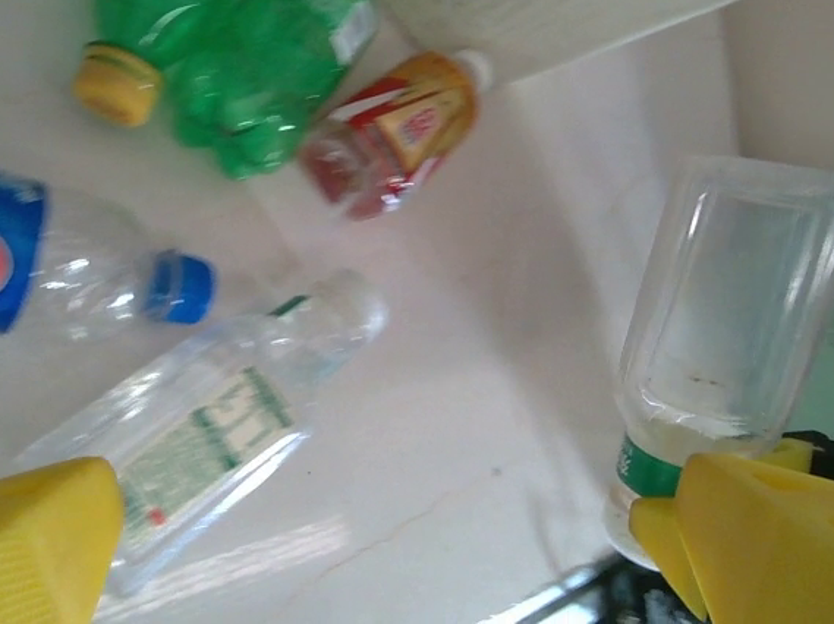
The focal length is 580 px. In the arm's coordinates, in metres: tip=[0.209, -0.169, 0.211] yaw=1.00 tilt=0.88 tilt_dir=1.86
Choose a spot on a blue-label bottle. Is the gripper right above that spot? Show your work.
Blue-label bottle: at (6, 265)
Going straight down, the gripper lands at: (153, 429)
Gap right in the image ≈ -0.048 m
Gap up in the image ≈ 0.053 m
Image right, in the arm's axes = (cos(yaw), sin(yaw)) = (cos(1.00), sin(1.00)) = (0.540, 0.841)
Image up, in the arm's axes = (-sin(yaw), cos(yaw)) = (-0.841, 0.540)
Move = gap right × image right + gap up × image up = -0.048 × (0.540, 0.841) + 0.053 × (-0.841, 0.540) = (-0.070, -0.012) m
New position = tip + move = (0.209, -0.169) + (-0.070, -0.012) = (0.139, -0.181) m
Distance to move = √((-0.070)² + (-0.012)²) = 0.071 m
Lined up (within 0.02 m)? 0.071 ≥ 0.02, so no
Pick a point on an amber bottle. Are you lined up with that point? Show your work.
Amber bottle: at (395, 134)
Going straight down, the gripper lands at: (153, 429)
Gap right in the image ≈ 0.106 m
Gap up in the image ≈ 0.135 m
Image right, in the arm's axes = (cos(yaw), sin(yaw)) = (cos(1.00), sin(1.00)) = (0.540, 0.841)
Image up, in the arm's axes = (-sin(yaw), cos(yaw)) = (-0.841, 0.540)
Move = gap right × image right + gap up × image up = 0.106 × (0.540, 0.841) + 0.135 × (-0.841, 0.540) = (-0.056, 0.162) m
New position = tip + move = (0.209, -0.169) + (-0.056, 0.162) = (0.153, -0.007) m
Distance to move = √((-0.056)² + 0.162²) = 0.171 m
Lined up (within 0.02 m)? 0.171 ≥ 0.02, so no
